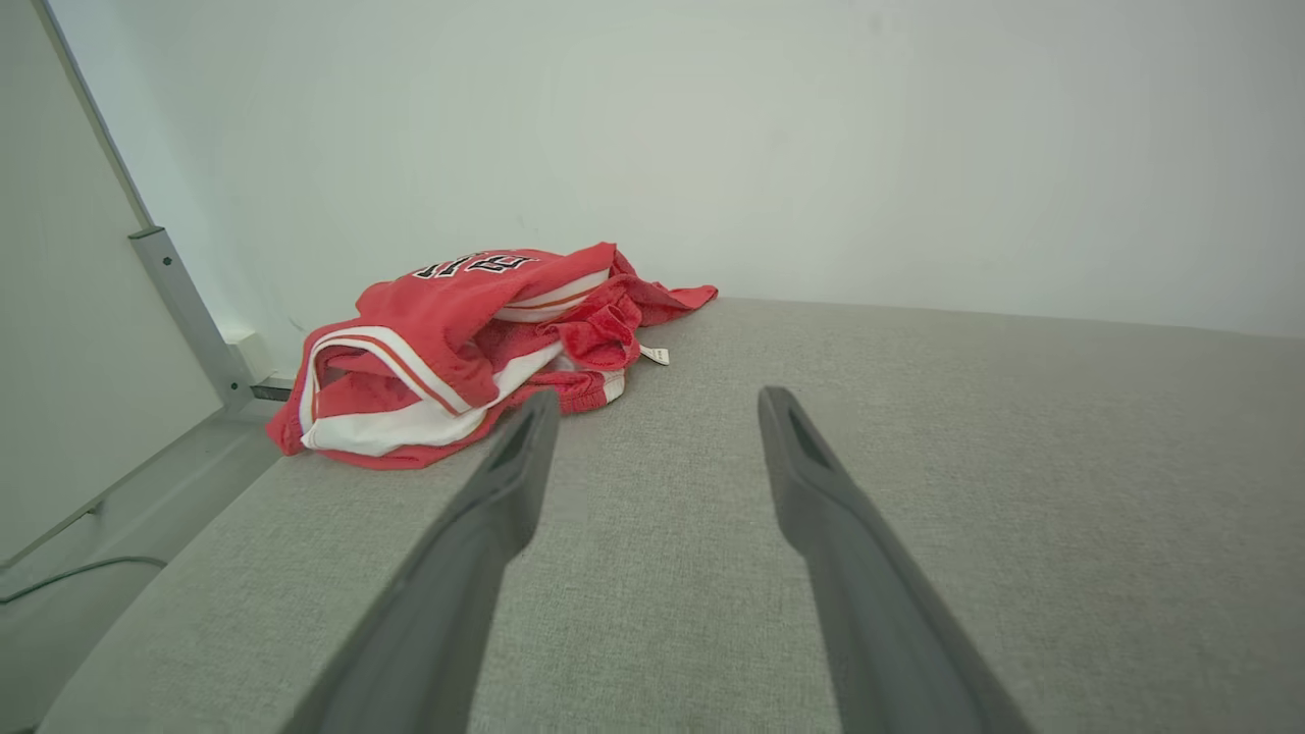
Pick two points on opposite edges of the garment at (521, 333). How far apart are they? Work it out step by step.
Actual size ≈ 29.9 cm
Opposite edges: (273, 418), (662, 286)
Size in the image = sqrt((662 - 273)^2 + (418 - 286)^2) = 411 px
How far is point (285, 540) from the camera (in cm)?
26.6
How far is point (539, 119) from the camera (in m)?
0.606
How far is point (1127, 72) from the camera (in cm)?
47.5
